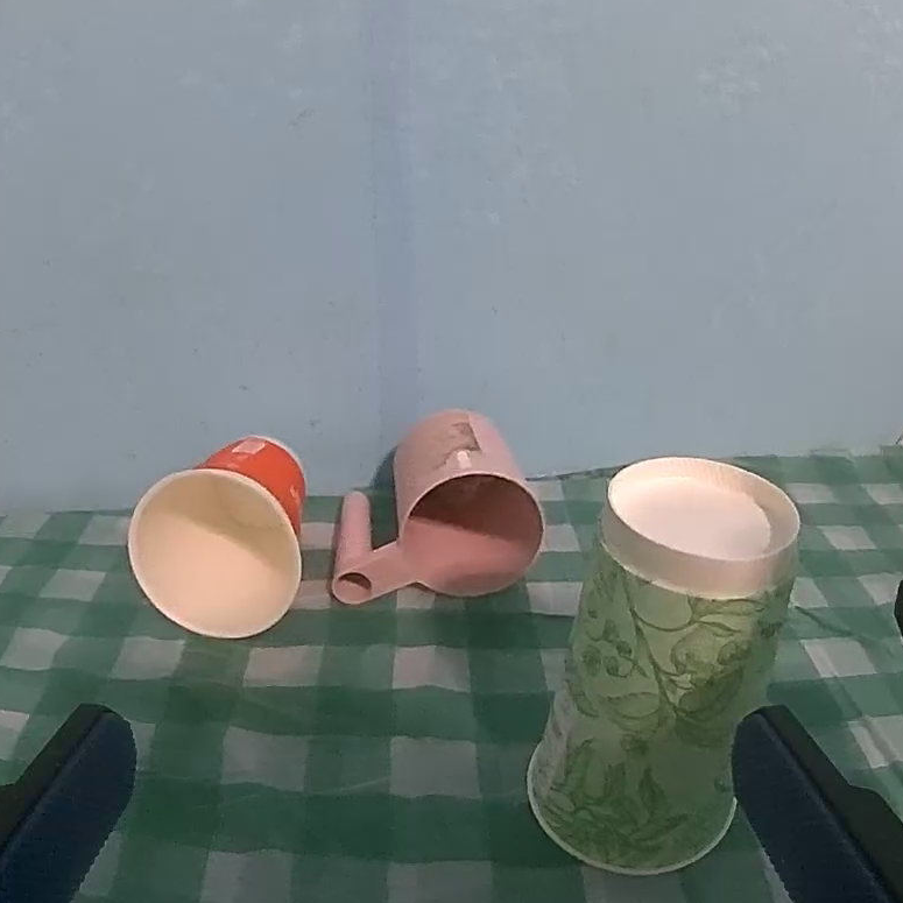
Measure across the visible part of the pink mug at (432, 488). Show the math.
Real span ≈ 10.0 cm
Edges: (428, 417), (440, 592)
Span in the image = √((440 − 428)² + (592 − 417)²) = 175 px
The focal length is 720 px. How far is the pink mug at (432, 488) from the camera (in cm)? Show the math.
Depth = focal length × real span ÷ span in the image = 720 × 10.0 ÷ 175 = 41.1 cm
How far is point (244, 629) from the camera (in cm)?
34.9
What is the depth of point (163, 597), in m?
0.347
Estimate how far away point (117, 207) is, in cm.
37.8
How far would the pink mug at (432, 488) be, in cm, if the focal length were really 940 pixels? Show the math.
Depth = focal length × real span ÷ span in the image = 940 × 10.0 ÷ 175 = 53.7 cm
